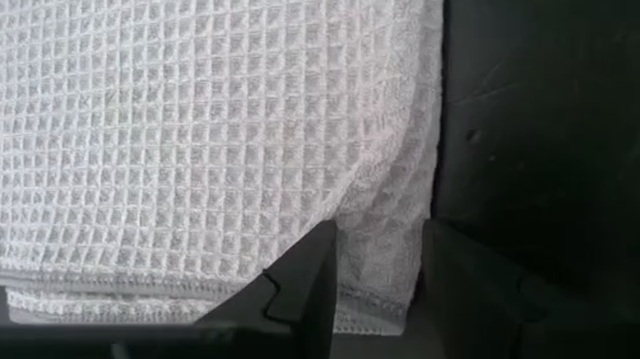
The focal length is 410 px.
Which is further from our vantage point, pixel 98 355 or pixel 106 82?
pixel 106 82

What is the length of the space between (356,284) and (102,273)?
9.4 centimetres

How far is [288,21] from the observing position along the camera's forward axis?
126 millimetres

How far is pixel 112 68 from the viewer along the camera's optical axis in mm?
152

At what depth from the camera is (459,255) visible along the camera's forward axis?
8.1 cm

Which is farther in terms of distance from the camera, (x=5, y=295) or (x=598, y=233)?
(x=5, y=295)

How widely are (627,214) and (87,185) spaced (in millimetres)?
172

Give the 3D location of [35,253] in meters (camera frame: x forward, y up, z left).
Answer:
(0.165, -0.029, 0.110)

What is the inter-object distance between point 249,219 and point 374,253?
0.139 feet

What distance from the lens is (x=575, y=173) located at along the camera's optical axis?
9.9cm

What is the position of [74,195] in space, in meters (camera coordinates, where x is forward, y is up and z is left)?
(0.160, -0.006, 0.092)

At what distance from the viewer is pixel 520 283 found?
0.069m

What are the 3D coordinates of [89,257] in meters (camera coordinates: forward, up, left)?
(0.155, -0.028, 0.083)

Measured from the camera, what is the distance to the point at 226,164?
134 millimetres

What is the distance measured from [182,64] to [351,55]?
0.060 m

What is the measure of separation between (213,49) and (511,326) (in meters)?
0.118

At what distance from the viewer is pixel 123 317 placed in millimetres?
148

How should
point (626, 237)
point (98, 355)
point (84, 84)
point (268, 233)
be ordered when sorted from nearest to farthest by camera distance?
point (98, 355) < point (626, 237) < point (268, 233) < point (84, 84)

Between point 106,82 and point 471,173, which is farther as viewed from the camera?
point 106,82

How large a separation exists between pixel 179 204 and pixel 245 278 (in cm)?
3.5

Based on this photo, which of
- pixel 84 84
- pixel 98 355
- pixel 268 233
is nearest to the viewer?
pixel 98 355

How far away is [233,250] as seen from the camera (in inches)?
5.28

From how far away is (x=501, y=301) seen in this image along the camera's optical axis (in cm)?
6.4
